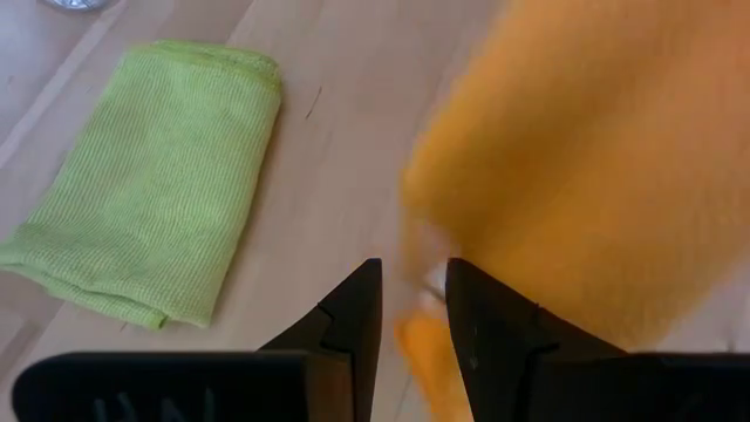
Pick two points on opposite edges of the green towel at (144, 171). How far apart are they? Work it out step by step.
True size ≈ 15.4 cm
Edges: (95, 309), (190, 43)
Size in pixels = √((190 − 95)² + (309 − 43)²) = 282 px
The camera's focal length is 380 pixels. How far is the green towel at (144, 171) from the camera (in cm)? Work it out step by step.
Distance from the camera = focal length × true size / size in pixels = 380 × 15.4 / 282 = 20.8 cm
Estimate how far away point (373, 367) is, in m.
0.082
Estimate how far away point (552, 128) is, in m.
0.138
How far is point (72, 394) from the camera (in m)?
0.036
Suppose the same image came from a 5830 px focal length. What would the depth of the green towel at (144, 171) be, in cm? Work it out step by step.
Distance from the camera = focal length × true size / size in pixels = 5830 × 15.4 / 282 = 318.4 cm
